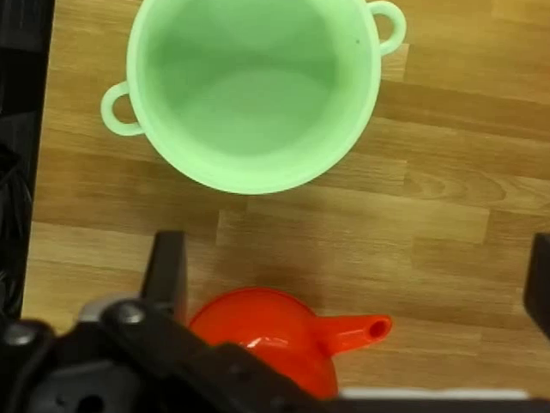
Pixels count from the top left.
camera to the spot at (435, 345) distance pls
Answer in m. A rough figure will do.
0.50 m
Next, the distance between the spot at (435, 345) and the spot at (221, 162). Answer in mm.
224 mm
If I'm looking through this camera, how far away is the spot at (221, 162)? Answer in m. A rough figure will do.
0.42 m
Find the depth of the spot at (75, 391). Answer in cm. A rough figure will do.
11 cm
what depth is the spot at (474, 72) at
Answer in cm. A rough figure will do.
45 cm
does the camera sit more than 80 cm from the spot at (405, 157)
no
